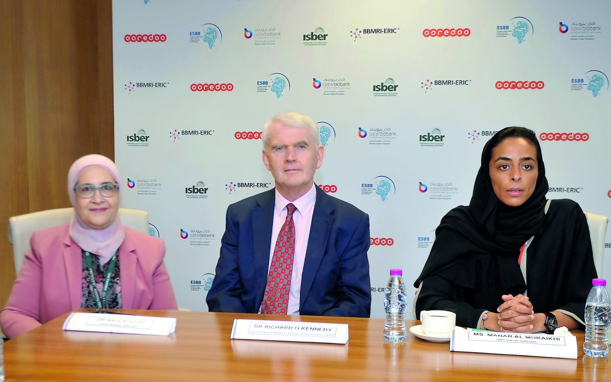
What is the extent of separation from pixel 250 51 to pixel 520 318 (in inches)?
131

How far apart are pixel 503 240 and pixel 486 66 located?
2.32 metres

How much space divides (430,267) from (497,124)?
90.6 inches

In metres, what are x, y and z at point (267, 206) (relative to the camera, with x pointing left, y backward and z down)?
(0.18, -2.73, 0.07)

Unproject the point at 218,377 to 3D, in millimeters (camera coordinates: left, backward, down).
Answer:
(229, -1512, 490)

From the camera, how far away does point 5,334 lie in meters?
2.33

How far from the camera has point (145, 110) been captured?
4777mm

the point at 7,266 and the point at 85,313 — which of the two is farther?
the point at 7,266

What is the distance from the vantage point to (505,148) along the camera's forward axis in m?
2.48

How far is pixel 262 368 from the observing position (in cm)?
157

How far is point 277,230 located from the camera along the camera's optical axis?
2.71 meters

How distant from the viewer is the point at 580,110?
429 centimetres

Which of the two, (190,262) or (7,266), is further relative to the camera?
(190,262)

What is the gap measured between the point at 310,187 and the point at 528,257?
3.37 feet

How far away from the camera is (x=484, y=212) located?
2500 mm

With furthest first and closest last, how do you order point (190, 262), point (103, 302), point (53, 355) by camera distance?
point (190, 262) → point (103, 302) → point (53, 355)

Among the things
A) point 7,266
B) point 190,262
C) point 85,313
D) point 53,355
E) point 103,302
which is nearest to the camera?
point 53,355

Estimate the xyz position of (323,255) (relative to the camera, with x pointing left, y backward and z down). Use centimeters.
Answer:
(-8, -259, 29)

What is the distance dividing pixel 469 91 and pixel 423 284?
2401mm

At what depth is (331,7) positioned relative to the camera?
4488 millimetres

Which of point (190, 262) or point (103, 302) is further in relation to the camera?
point (190, 262)

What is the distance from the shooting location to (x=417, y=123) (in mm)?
4450

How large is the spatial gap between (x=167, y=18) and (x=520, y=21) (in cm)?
277
